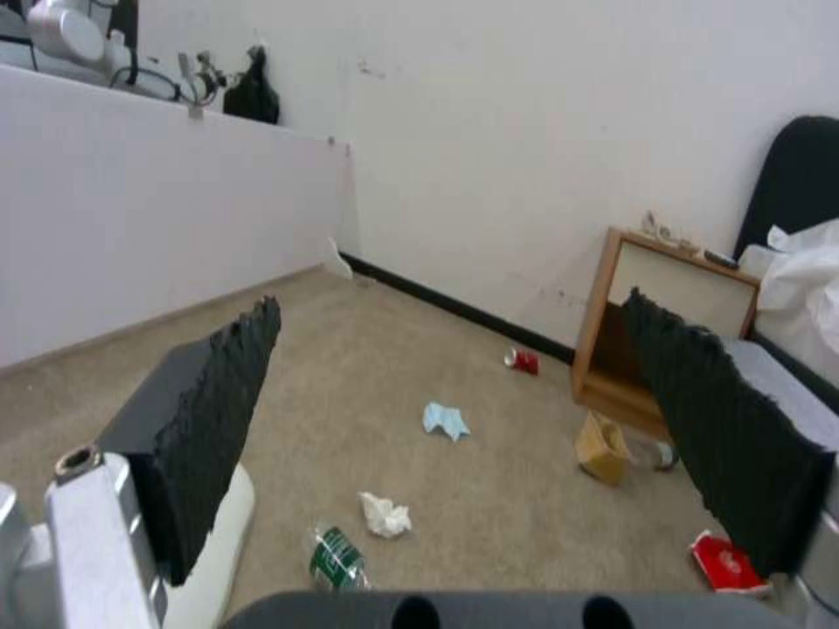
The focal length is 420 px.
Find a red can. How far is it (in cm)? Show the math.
Position in the image: (516, 359)
Opposite edges: (505, 355), (538, 365)
Apparent size = √((538 − 505)² + (365 − 355)²) = 34 px
Physical size ≈ 11.8 cm
Distance = focal length × physical size / apparent size = 420 × 11.8 / 34 = 145.8 cm
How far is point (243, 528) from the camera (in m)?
0.624
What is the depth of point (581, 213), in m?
1.586
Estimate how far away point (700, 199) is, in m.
1.461
